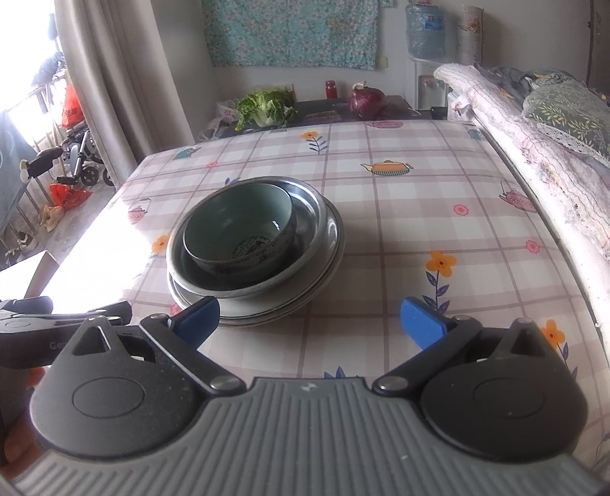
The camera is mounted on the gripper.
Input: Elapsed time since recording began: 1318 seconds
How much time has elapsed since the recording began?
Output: 1318 seconds have elapsed since the recording began.
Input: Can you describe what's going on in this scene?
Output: A gripper with blue fingertips faces a table covered in a checked cloth printed with flowers, where a green bowl sits inside a stack of metal dishes. Behind the table are leafy greens, a dark red onion-like item and a large water bottle. There is a curtain on the left and what looks like bedding on the right.
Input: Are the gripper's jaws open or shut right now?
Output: The gripper is open, with a wide gap between its two blue-tipped fingers.
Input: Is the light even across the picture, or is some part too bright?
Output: It's uneven, with the left side by the curtain washed out by bright daylight.
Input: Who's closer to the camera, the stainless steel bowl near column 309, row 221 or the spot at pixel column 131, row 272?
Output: The stainless steel bowl near column 309, row 221
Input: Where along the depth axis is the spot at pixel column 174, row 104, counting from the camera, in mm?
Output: 1536 mm
